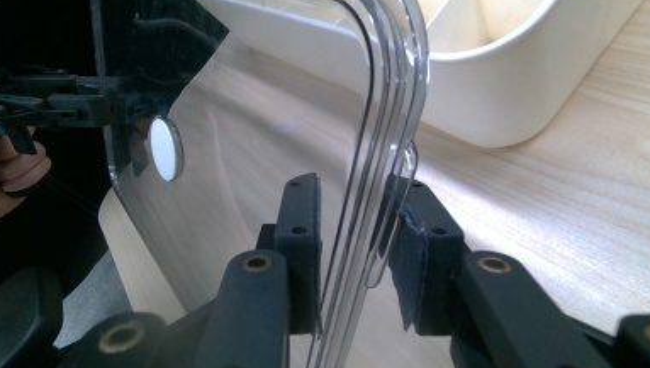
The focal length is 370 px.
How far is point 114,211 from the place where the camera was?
0.353 m

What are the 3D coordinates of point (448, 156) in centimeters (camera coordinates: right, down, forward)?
(6.3, -1.4, 18.9)

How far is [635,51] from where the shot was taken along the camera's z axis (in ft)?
0.537

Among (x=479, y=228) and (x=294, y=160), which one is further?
(x=294, y=160)

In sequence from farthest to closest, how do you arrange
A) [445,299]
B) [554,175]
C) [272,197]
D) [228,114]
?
[228,114] > [272,197] > [554,175] > [445,299]

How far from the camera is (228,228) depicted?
25.5cm

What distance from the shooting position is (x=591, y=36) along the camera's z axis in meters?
0.146

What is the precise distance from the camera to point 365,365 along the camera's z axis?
0.168 metres

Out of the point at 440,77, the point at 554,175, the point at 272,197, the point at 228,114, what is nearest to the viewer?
the point at 440,77

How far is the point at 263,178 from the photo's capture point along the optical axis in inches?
10.09

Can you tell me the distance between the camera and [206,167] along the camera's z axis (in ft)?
0.983

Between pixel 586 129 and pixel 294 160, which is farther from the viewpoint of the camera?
pixel 294 160

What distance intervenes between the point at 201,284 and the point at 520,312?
226 millimetres

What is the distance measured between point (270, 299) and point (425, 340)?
0.122 metres

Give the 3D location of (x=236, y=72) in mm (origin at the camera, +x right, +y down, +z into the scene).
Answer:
(-80, -102, 333)

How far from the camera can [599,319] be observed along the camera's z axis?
13.3 cm

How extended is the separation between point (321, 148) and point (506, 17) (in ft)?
0.403

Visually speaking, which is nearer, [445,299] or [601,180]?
[445,299]

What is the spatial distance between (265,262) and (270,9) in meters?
0.165

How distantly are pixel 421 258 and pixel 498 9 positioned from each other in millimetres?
156

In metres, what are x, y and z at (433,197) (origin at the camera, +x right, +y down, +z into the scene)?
(0.027, 0.003, 0.094)

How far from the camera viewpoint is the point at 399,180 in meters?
0.090

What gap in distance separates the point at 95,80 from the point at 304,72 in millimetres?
183
